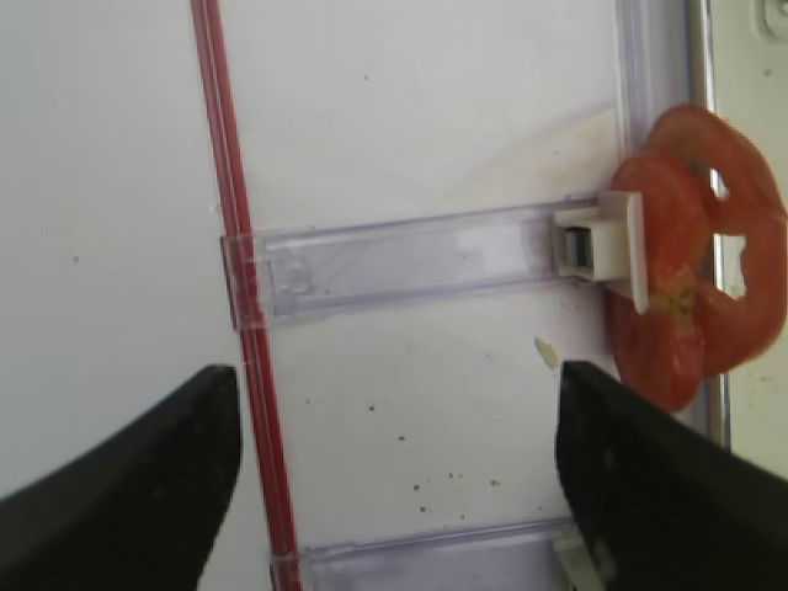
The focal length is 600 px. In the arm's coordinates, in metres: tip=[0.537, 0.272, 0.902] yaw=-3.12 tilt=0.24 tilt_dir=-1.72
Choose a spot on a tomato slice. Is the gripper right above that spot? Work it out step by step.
Tomato slice: at (658, 345)
Spot straight below the gripper: (381, 290)
Error right in the picture ≈ 0.093 m
Error up in the picture ≈ -0.011 m
Picture right, in the arm's axes = (cos(yaw), sin(yaw)) = (cos(-3.12), sin(-3.12)) = (-1.000, -0.022)
Picture up, in the arm's axes = (-sin(yaw), cos(yaw)) = (0.022, -1.000)
Move = error right × picture right + error up × picture up = 0.093 × (-1.000, -0.022) + (-0.011) × (0.022, -1.000) = (-0.093, 0.009) m
Target = tip + move = (0.537, 0.272) + (-0.093, 0.009) = (0.444, 0.281) m
Distance to move = √((-0.093)² + 0.009²) = 0.093 m
Lined up (within 0.02 m)? 0.093 ≥ 0.02, so no
